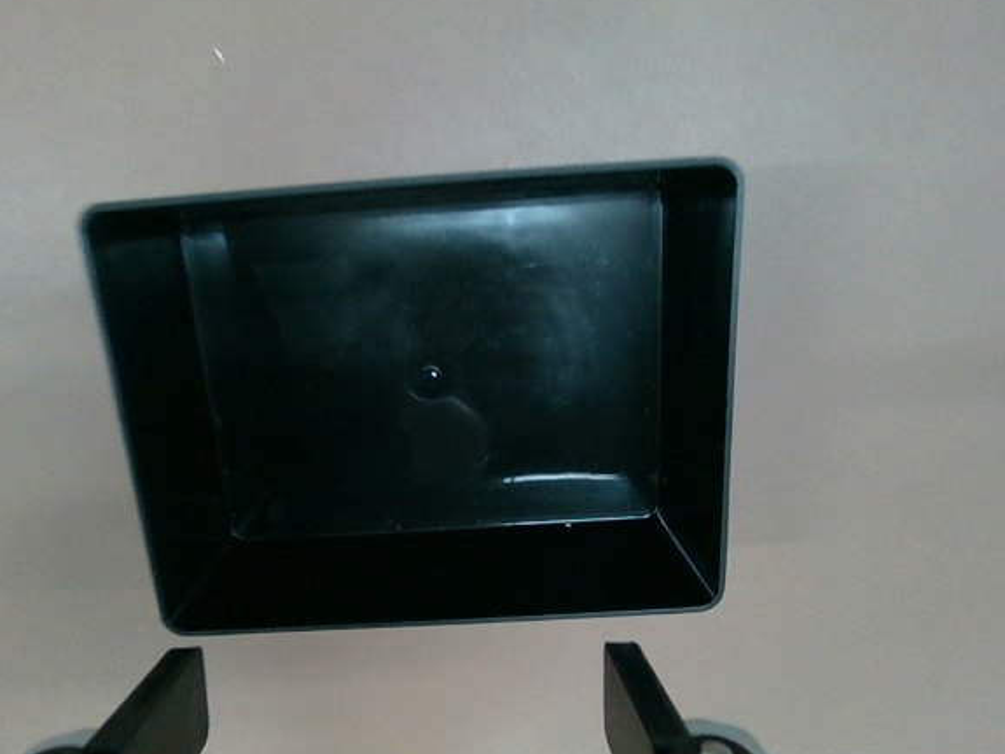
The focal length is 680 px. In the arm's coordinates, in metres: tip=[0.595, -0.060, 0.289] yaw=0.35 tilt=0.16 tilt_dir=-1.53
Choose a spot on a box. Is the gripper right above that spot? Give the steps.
Box: pixel (432, 399)
Going straight down, the gripper lands at: (450, 382)
Offset right in the image: about -0.013 m
Offset up in the image: about -0.012 m
Image right, in the arm's axes = (cos(yaw), sin(yaw)) = (cos(0.35), sin(0.35)) = (0.939, 0.343)
Image up, in the arm's axes = (-sin(yaw), cos(yaw)) = (-0.343, 0.939)
Move = offset right * image right + offset up * image up = -0.013 * (0.939, 0.343) + (-0.012) * (-0.343, 0.939) = (-0.008, -0.016) m
Target = tip + move = (0.595, -0.060) + (-0.008, -0.016) = (0.587, -0.076) m
Distance to move = sqrt((-0.008)^2 + (-0.016)^2) = 0.018 m
Lined up (within 0.02 m)? 0.018 < 0.02, so yes
